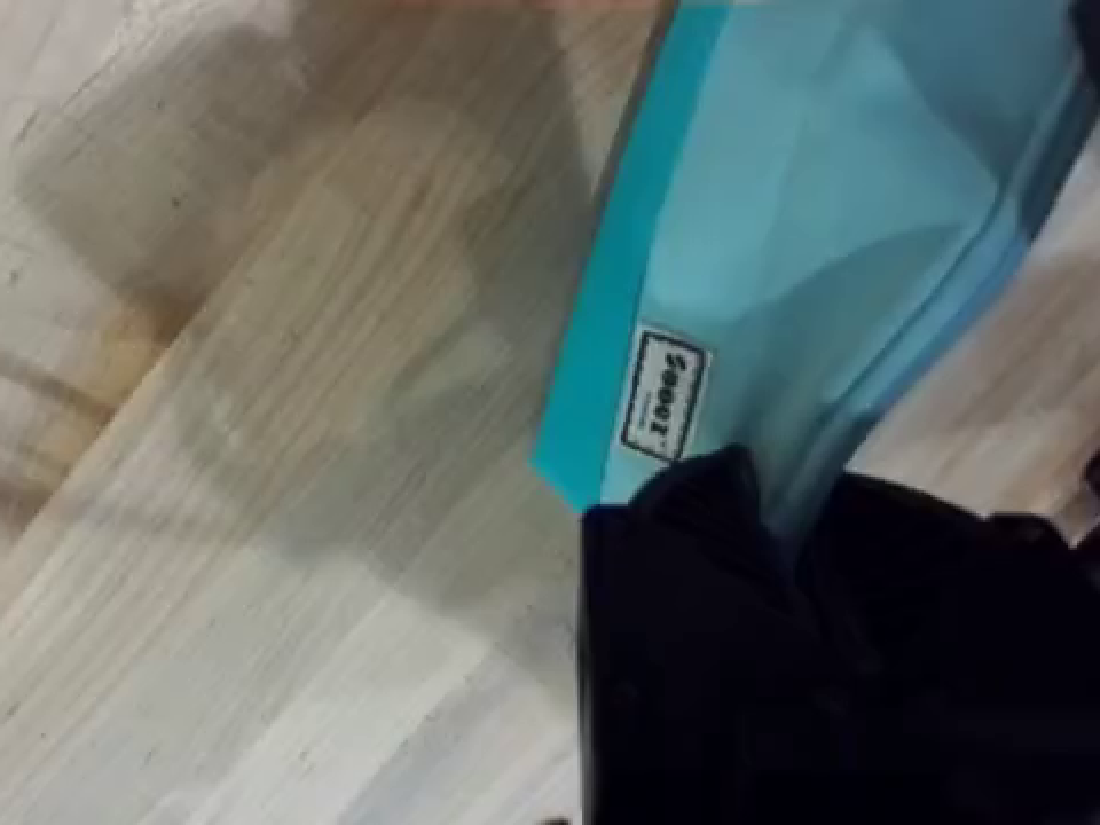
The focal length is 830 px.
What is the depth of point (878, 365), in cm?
17.1
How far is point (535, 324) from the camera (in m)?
0.236
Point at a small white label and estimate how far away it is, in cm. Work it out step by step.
Position in the image: (672, 363)
Opposite edges: (647, 454), (675, 340)
Size in pixels = √((675 − 647)² + (454 − 340)²) = 117 px
Actual size ≈ 2.9 cm
Distance from the camera = focal length × actual size / size in pixels = 830 × 2.9 / 117 = 20.6 cm
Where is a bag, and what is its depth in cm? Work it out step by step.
Position in the image: (855, 140)
Opposite edges: (614, 183), (982, 310)
Size in pixels = √((982 − 614)² + (310 − 183)²) = 389 px
Actual size ≈ 9.4 cm
Distance from the camera = focal length × actual size / size in pixels = 830 × 9.4 / 389 = 20.1 cm
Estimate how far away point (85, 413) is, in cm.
20.2
